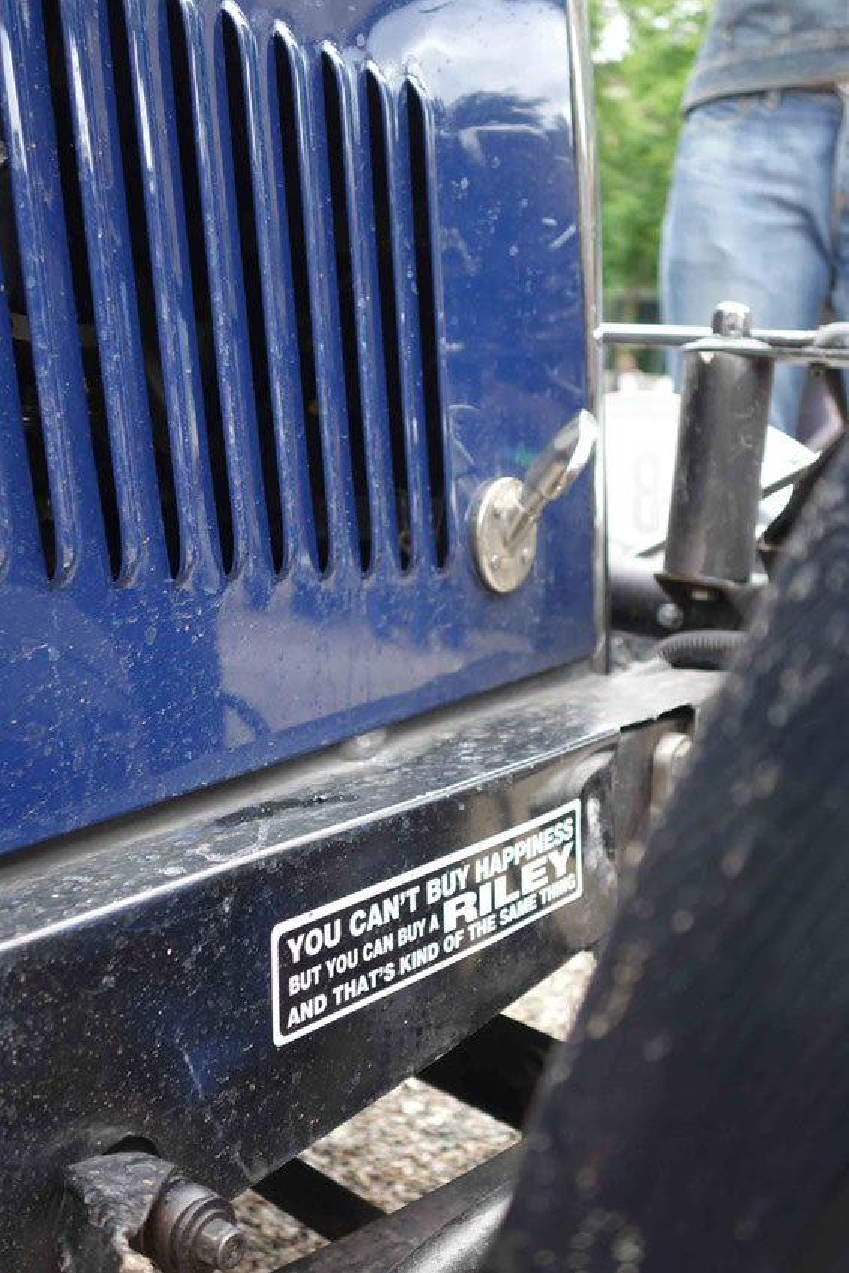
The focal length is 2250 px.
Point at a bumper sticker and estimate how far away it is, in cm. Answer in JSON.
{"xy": [419, 921], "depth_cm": 87.3}
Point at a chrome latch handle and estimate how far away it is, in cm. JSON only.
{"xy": [525, 506], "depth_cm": 96.2}
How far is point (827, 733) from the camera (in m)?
0.60
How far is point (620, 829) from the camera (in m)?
0.98
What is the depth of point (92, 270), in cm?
80.1
